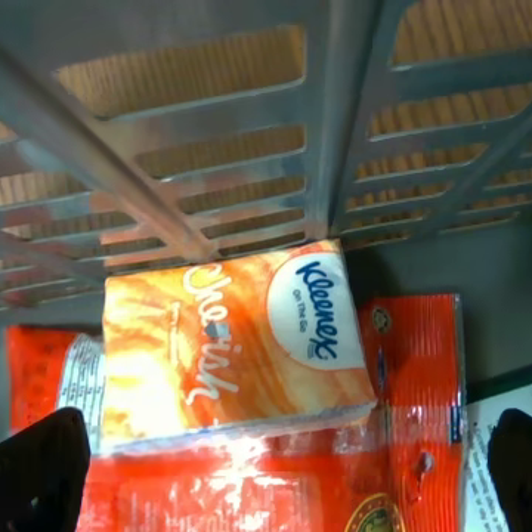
- side-to-side offset of the red packet from fingertips
Report lengths in cm. No need to be exact.
= right by 4
- Quick one: is the orange Kleenex tissue pack leftward of the tool tip? Answer yes or no.
= Yes.
- Question for the scene: gripper goes 7 cm ahead in its facing direction — is the orange Kleenex tissue pack still beyond it? Answer yes or no.
= No.
- Still short of the red packet after the jaws advance 10 cm straight ahead? Answer yes or no.
= No.
